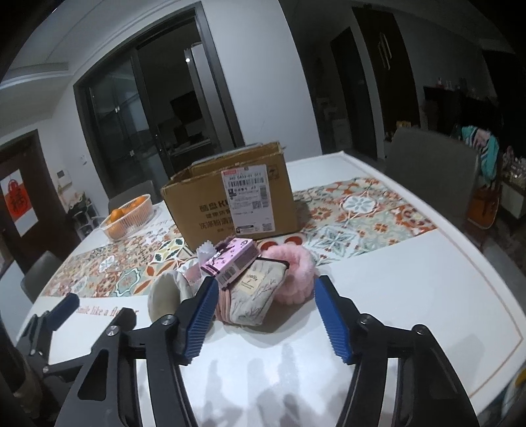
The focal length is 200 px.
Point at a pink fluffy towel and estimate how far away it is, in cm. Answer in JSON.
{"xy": [296, 288], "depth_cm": 22.0}
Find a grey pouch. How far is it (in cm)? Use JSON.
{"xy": [252, 291], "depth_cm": 21.4}
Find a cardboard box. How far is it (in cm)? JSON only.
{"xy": [258, 203], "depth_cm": 34.1}
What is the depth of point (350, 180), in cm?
50.6
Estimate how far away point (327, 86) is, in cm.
289.6
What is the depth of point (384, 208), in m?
0.362
